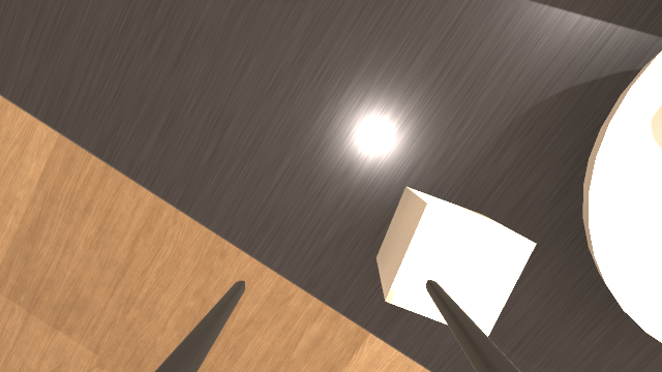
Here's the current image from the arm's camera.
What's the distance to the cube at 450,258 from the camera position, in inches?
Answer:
4.3
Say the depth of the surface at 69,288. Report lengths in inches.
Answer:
44.6
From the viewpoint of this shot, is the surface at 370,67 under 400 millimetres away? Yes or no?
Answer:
Yes
